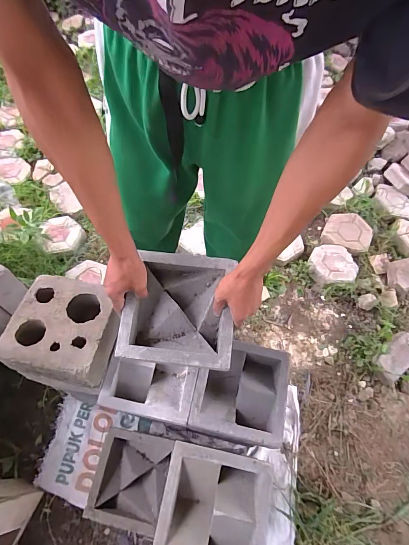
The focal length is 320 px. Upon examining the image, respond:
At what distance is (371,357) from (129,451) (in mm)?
887

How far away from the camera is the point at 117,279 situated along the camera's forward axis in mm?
527

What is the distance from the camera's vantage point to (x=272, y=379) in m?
0.717

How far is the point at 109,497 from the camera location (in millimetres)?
760

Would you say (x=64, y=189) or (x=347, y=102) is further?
(x=64, y=189)

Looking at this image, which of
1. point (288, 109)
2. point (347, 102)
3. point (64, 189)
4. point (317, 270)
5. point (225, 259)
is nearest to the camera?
point (347, 102)

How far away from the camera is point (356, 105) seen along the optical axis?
12.79 inches

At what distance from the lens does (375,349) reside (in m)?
1.183

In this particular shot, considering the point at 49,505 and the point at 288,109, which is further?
the point at 49,505

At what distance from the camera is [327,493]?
0.998 metres

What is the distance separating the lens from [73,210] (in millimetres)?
1479

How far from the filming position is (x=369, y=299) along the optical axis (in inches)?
51.55

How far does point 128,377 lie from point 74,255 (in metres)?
0.817

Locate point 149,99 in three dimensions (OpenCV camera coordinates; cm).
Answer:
(-7.9, -24.8, 46.8)

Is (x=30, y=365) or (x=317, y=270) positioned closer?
(x=30, y=365)

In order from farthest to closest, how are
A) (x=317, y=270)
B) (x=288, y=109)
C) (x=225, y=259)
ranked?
(x=317, y=270), (x=225, y=259), (x=288, y=109)

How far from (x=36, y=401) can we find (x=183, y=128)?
103.5 centimetres

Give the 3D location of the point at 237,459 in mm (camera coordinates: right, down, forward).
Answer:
(65, 371, 629)

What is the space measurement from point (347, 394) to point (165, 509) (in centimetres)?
82.0

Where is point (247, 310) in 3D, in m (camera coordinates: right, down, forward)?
(0.071, 0.065, 0.539)

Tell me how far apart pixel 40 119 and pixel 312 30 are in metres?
0.294

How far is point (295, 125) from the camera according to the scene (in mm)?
497

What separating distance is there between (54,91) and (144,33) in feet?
0.453
